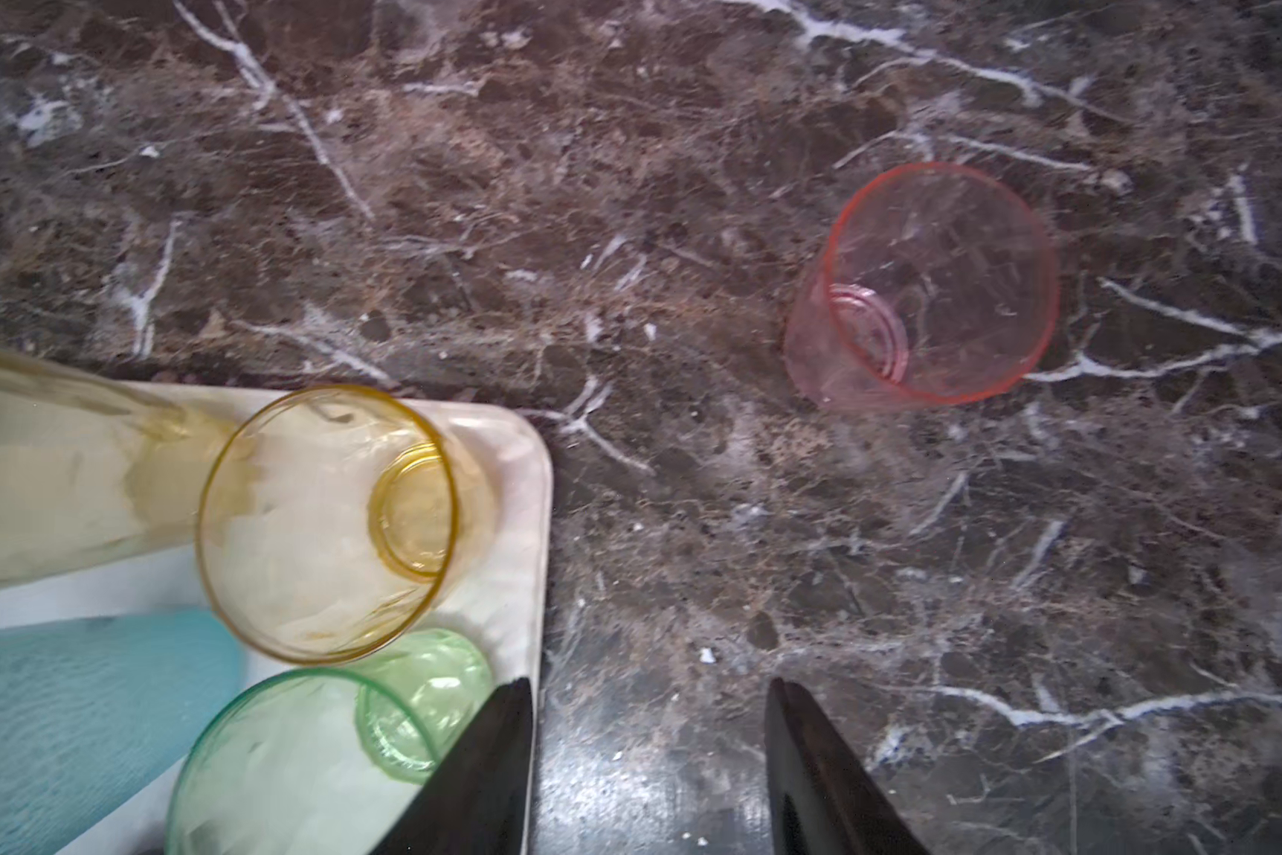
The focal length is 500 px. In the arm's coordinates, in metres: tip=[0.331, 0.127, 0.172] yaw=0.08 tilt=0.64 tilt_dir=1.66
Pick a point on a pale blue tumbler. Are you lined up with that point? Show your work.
Pale blue tumbler: pixel (78, 704)
Going straight down, the gripper lands at: (641, 589)
Gap right in the image ≈ -0.183 m
Gap up in the image ≈ -0.021 m
Image right, in the arm's axes = (cos(yaw), sin(yaw)) = (cos(0.08), sin(0.08)) = (0.997, 0.080)
Image up, in the arm's axes = (-sin(yaw), cos(yaw)) = (-0.080, 0.997)
Move = gap right × image right + gap up × image up = -0.183 × (0.997, 0.080) + (-0.021) × (-0.080, 0.997) = (-0.181, -0.036) m
Target = tip + move = (0.331, 0.127) + (-0.181, -0.036) = (0.150, 0.091) m
Length of the move = √((-0.181)² + (-0.036)²) = 0.185 m
Lined up (within 0.02 m)? 0.185 ≥ 0.02, so no
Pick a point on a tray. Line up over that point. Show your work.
Tray: pixel (494, 605)
Going straight down, the gripper lands at: (641, 589)
Gap right in the image ≈ -0.072 m
Gap up in the image ≈ -0.006 m
Image right, in the arm's axes = (cos(yaw), sin(yaw)) = (cos(0.08), sin(0.08)) = (0.997, 0.080)
Image up, in the arm's axes = (-sin(yaw), cos(yaw)) = (-0.080, 0.997)
Move = gap right × image right + gap up × image up = -0.072 × (0.997, 0.080) + (-0.006) × (-0.080, 0.997) = (-0.071, -0.012) m
Target = tip + move = (0.331, 0.127) + (-0.071, -0.012) = (0.260, 0.115) m
Length of the move = √((-0.071)² + (-0.012)²) = 0.072 m
Already lined up (within 0.02 m)? 0.072 ≥ 0.02, so no
